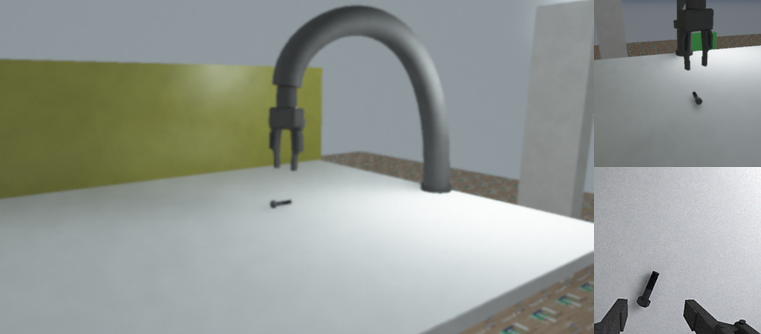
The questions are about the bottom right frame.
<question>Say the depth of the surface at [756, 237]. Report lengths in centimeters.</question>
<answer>About 25.2 cm from the camera.</answer>
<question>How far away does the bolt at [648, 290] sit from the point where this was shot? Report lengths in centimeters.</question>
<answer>I'd say 18.4 cm.</answer>
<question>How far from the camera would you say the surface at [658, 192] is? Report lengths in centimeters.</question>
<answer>19.9 cm, roughly.</answer>
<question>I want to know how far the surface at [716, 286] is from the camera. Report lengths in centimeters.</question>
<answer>About 22.9 cm.</answer>
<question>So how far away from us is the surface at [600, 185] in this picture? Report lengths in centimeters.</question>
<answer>Maybe 17.5 cm.</answer>
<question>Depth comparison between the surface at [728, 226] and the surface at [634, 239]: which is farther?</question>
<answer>Probably the surface at [728, 226].</answer>
